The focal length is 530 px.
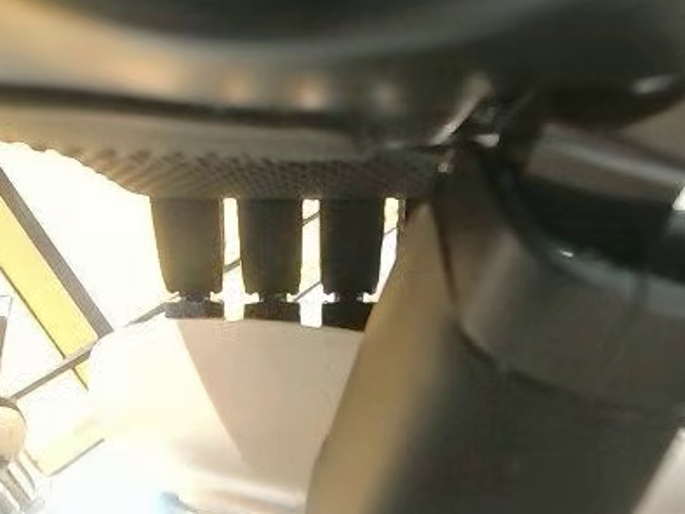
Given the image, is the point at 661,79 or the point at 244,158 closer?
the point at 661,79

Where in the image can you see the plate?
(190, 405)

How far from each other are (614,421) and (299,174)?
0.049m

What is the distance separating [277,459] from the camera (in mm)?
91

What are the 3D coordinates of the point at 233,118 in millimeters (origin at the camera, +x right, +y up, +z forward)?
(-12, 15, 61)

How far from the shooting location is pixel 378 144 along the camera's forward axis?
6.6 centimetres

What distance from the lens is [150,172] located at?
7.7 cm

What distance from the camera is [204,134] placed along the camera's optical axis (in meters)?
0.066

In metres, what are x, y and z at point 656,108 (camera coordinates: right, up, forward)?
(0.029, 0.013, 0.053)

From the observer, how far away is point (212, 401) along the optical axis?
0.096 m

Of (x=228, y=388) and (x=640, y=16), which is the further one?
(x=228, y=388)

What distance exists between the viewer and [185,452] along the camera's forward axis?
0.097 metres

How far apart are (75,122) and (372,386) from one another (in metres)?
0.048

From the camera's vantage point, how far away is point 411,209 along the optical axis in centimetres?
7.1

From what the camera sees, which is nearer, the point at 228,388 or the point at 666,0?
the point at 666,0

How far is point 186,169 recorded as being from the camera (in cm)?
7.5

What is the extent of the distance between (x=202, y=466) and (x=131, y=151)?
0.058m
